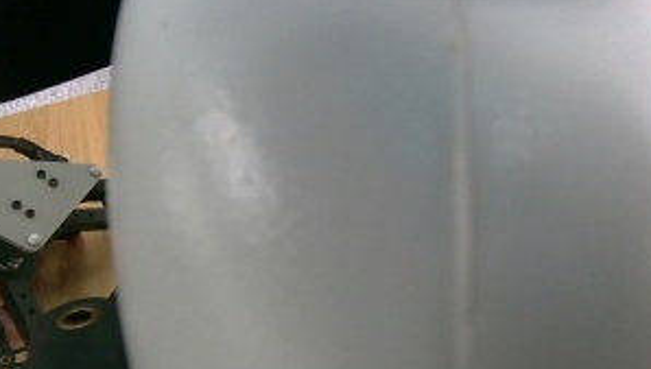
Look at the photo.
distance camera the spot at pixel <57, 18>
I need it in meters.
1.102 m
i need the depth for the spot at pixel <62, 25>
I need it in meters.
1.118 m
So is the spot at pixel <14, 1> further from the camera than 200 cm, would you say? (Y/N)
N
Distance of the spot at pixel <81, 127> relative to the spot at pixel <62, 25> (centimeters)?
84.9 cm
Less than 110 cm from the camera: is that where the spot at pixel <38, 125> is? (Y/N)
Y
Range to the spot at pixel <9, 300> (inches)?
10.2 in
